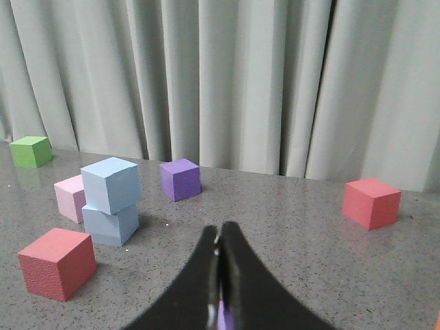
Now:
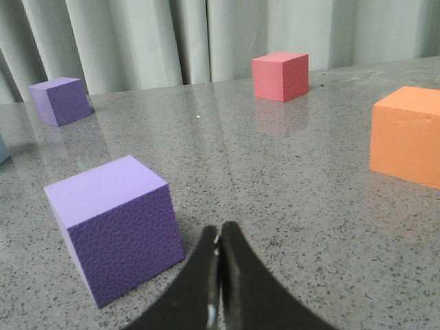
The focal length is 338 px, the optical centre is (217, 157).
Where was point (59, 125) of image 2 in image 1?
[175, 200]
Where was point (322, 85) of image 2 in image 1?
[411, 217]
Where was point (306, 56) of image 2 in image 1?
[399, 193]
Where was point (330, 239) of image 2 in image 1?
out of view
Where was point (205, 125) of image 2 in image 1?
[292, 239]
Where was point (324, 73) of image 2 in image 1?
[417, 198]
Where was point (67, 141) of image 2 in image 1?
[180, 223]
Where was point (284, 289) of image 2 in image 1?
on the gripper
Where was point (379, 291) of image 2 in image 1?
out of view
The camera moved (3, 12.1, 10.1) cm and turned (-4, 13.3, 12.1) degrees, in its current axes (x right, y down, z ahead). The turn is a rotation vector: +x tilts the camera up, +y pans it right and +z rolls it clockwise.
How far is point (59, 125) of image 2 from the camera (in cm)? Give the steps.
In image 1: (175, 200)
Lens distortion: small
Corrected for the turn = (175, 200) rotated by (4, -13.3, -12.1) degrees = (101, 195)
Parallax in y = 195 - 125 = 70 px
Pixels from centre = 195 - 157 = 38 px
Depth = (focal length * move down - pixels from centre * move ahead) / parallax = (338 * 12.1 - 38 * 10.1) / 70 = (4089.8 - 383.8) / 70 = 3706 / 70 = 52.9 cm
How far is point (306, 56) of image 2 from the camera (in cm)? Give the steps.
In image 1: (399, 193)
Lens distortion: small
Corrected for the turn = (399, 193) rotated by (4, -13.3, -12.1) degrees = (309, 140)
Parallax in y = 140 - 56 = 84 px
Pixels from centre = 140 - 157 = -17 px
Depth = (focal length * move down - pixels from centre * move ahead) / parallax = (338 * 12.1 - (-17) * 10.1) / 84 = (4089.8 - (-171.7)) / 84 = 4261.5 / 84 = 50.7 cm
